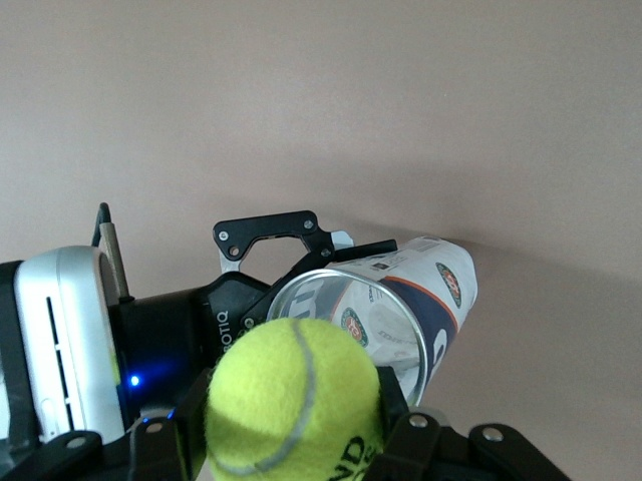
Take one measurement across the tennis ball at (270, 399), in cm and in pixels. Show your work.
Physical size ≈ 5.6 cm
Opposite edges: (207, 399), (379, 399)
Apparent size = 379 - 207 = 172 px
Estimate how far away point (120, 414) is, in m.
0.139
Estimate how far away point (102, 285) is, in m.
0.144
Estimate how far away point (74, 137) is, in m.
0.642
